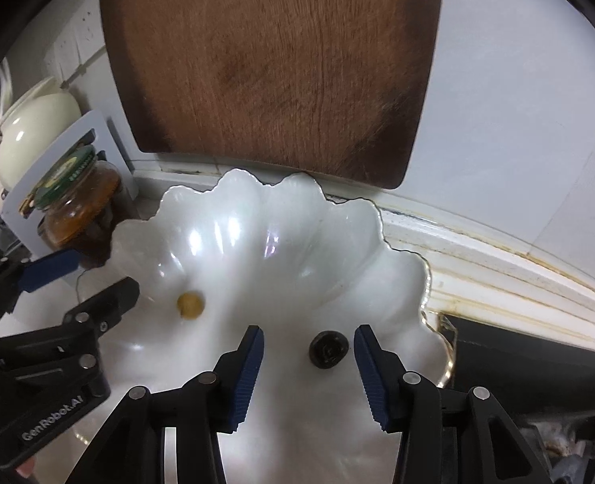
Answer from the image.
Input: At what distance from the camera does point (336, 158) appear? Measure in cm. Leave out the unit.
Output: 15.4
Input: Which is the more distant of point (418, 399) and point (472, 151)?
Output: point (472, 151)
Input: I want to know how far point (335, 381) is from the camera. Measure in cm. Leave out the unit.
Output: 15.6
Input: Order point (145, 188) and point (446, 371) by distance to the camera: which is closest?
Output: point (446, 371)
Input: i need the depth for point (513, 244)
Measure in cm. Leave out the unit.
Output: 17.1
Input: If I drew a straight line from point (335, 381) to point (418, 399), how long would it be? Measure in cm. Leave out the unit.
Output: 11.1
Input: need distance point (336, 158) to point (446, 371)
Measure in cm. Leave out the unit.
Output: 14.5
